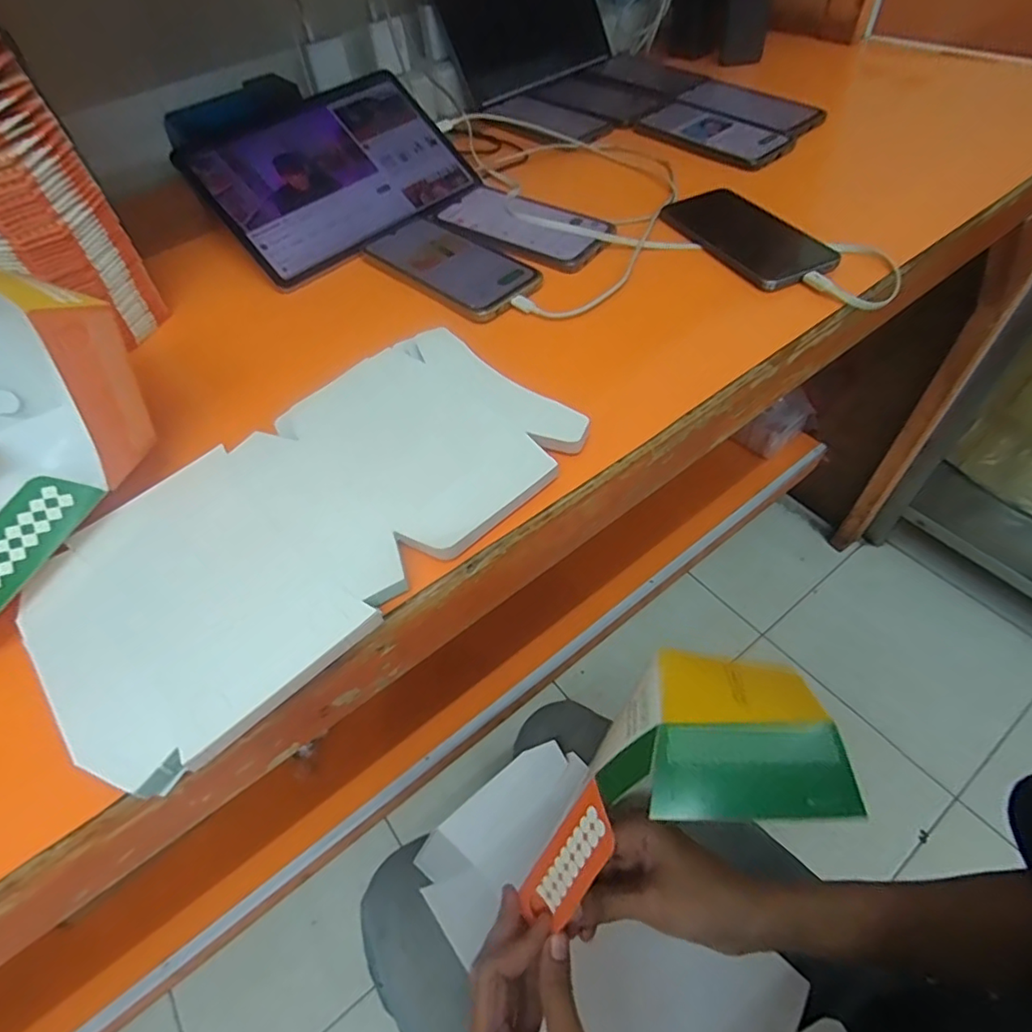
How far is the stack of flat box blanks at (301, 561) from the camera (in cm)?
35.1
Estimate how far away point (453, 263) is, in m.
0.514
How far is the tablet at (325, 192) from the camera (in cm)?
56.5
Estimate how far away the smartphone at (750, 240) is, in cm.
52.3
